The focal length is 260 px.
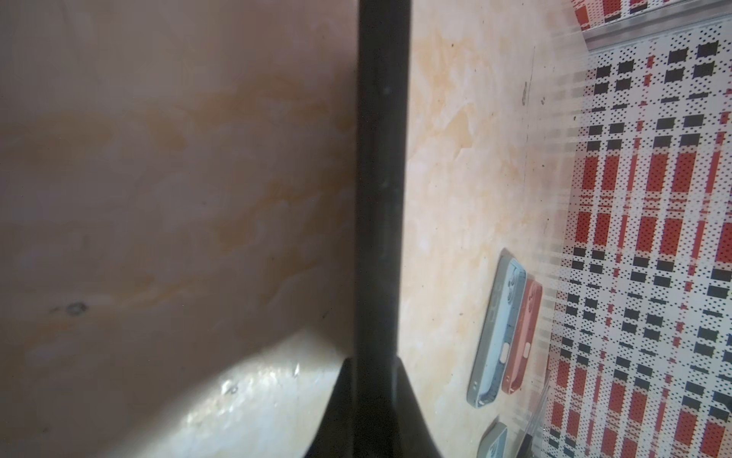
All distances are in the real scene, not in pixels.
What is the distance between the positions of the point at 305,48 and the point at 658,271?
2.468 ft

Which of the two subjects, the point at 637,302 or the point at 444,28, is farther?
the point at 637,302

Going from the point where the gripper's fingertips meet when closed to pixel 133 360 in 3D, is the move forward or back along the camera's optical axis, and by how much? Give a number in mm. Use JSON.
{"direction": "back", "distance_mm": 24}

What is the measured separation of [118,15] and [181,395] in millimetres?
98

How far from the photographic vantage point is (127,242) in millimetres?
67

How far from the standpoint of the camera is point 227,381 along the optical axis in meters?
0.089

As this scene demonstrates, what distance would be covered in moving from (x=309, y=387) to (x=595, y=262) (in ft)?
2.350

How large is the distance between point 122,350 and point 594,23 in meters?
0.765

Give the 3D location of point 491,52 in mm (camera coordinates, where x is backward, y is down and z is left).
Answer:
(-204, -129, -95)

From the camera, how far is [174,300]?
76 mm

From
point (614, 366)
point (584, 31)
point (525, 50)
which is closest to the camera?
point (525, 50)

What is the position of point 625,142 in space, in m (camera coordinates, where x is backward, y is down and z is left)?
(-0.529, -0.162, -0.522)

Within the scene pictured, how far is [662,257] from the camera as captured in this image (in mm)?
512

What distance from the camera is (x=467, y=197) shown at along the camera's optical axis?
0.675 feet

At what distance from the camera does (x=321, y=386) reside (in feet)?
0.393

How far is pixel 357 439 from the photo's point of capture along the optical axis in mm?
61

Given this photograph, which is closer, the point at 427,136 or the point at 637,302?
the point at 427,136

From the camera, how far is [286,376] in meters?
0.106

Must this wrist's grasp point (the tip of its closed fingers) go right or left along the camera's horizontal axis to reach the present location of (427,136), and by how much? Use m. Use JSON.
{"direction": "right", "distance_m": 0.035}

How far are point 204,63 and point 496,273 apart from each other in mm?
284

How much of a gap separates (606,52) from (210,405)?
0.803 m

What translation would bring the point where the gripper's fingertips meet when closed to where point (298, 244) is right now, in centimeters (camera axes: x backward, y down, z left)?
(-0.8, -4.4, 2.8)

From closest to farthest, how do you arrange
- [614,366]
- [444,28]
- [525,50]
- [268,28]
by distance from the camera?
[268,28] < [444,28] < [525,50] < [614,366]

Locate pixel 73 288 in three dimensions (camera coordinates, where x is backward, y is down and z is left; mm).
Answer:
(-61, 14, 71)

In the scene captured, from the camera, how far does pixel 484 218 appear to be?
0.235m

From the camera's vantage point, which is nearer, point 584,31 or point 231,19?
point 231,19

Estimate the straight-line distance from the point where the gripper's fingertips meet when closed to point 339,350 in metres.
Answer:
0.035
